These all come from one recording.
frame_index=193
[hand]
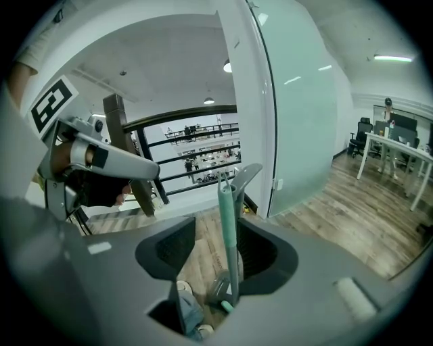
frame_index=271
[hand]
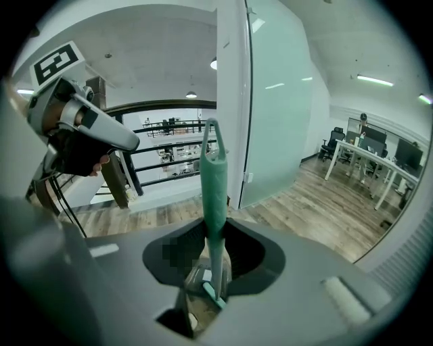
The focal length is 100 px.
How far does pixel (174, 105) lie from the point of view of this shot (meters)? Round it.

0.8

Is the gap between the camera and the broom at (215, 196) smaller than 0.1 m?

yes

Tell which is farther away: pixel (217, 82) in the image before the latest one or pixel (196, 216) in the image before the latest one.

pixel (217, 82) in the image before the latest one

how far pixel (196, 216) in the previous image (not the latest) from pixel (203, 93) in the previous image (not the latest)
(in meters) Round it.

5.5

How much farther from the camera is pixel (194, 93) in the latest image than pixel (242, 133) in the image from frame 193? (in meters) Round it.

3.5

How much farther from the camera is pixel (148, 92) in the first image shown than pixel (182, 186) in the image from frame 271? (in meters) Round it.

2.5

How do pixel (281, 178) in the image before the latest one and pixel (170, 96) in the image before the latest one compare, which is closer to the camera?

pixel (281, 178) in the image before the latest one

